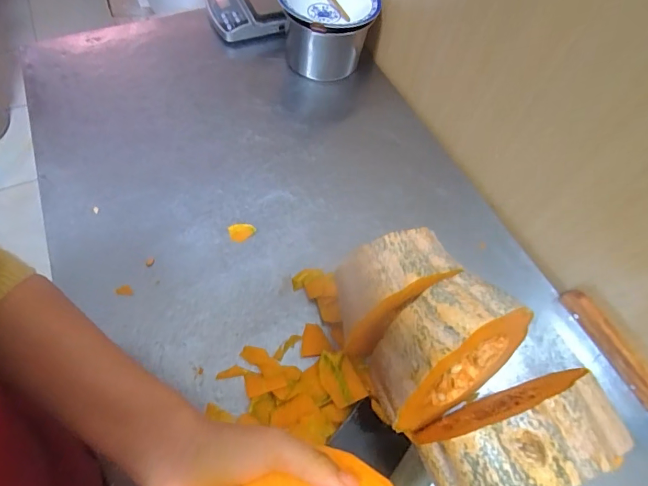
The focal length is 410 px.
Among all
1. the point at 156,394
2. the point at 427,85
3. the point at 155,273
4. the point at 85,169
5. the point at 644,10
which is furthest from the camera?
the point at 427,85

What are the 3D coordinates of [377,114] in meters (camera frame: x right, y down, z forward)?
(0.088, -0.219, 0.674)

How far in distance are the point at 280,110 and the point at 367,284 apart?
0.387 meters

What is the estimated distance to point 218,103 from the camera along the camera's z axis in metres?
0.651

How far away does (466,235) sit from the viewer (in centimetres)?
58.5

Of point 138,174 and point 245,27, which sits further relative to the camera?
point 245,27

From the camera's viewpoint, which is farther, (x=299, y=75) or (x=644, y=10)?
(x=299, y=75)

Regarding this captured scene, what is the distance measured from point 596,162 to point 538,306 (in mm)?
199

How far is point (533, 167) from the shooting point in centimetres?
55.0

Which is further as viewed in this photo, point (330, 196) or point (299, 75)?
point (299, 75)

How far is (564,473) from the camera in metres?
0.308

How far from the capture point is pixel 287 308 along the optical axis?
516mm

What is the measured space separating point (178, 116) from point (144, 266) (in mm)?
266

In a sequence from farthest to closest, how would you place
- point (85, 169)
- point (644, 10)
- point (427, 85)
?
point (427, 85), point (85, 169), point (644, 10)

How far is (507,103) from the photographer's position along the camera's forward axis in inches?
21.56

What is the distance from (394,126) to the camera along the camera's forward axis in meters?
0.654

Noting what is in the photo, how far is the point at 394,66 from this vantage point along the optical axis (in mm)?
713

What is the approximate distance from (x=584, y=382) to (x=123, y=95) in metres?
0.712

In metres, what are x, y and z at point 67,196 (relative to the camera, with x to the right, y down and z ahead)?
(-0.368, -0.067, 0.557)

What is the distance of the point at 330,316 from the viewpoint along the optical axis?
1.645ft

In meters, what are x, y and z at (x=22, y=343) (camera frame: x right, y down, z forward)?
(-0.204, 0.068, 0.270)

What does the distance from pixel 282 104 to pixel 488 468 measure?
0.566m

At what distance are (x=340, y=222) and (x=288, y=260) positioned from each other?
3.79 inches
